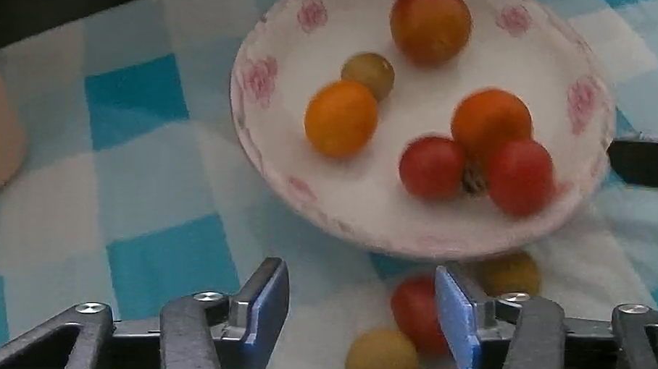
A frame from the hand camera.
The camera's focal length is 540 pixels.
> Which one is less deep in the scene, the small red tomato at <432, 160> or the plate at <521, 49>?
small red tomato
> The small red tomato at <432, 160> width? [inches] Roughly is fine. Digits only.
1
